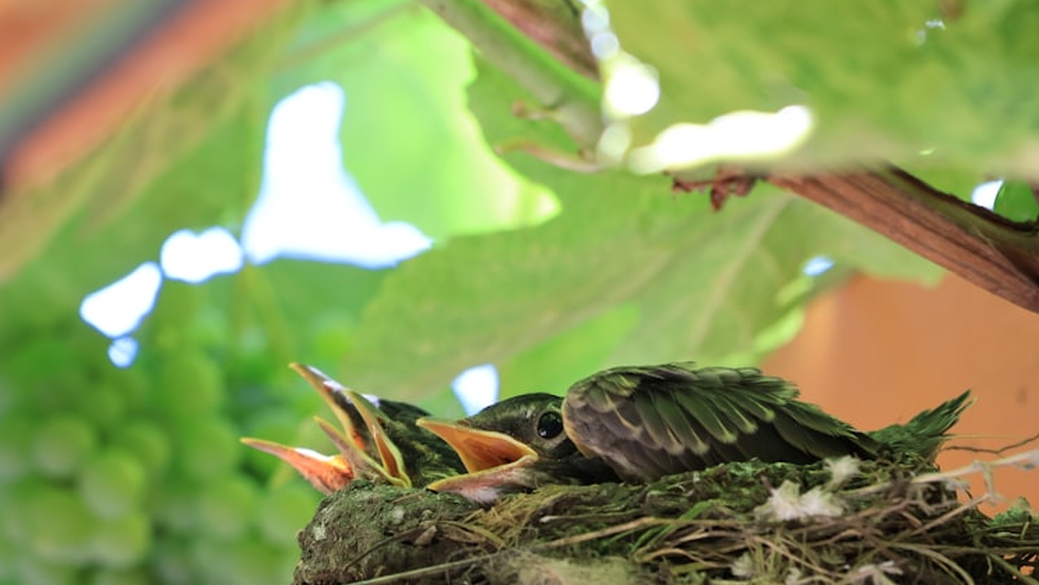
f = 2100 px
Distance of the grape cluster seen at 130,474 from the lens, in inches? Around 17.9 in.
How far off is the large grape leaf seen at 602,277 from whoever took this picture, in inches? Around 18.7 in.
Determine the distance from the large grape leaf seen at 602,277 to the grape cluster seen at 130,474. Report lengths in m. Around 0.115 m.
